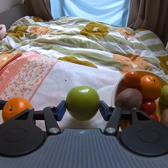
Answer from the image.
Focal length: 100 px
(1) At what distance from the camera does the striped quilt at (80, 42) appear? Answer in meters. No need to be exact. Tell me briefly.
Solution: Along the camera's viewing axis, the striped quilt at (80, 42) is 0.67 m out.
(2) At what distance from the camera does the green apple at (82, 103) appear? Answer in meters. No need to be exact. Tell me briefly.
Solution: Along the camera's viewing axis, the green apple at (82, 103) is 0.12 m out.
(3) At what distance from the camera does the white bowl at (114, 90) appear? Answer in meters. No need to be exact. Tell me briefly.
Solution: Along the camera's viewing axis, the white bowl at (114, 90) is 0.18 m out.
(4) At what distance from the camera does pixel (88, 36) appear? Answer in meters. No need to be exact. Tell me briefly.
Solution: Along the camera's viewing axis, pixel (88, 36) is 0.73 m out.
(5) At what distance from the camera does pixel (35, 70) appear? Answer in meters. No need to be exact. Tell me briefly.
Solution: Along the camera's viewing axis, pixel (35, 70) is 0.26 m out.
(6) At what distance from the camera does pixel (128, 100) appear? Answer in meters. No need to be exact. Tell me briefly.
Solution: Along the camera's viewing axis, pixel (128, 100) is 0.15 m out.
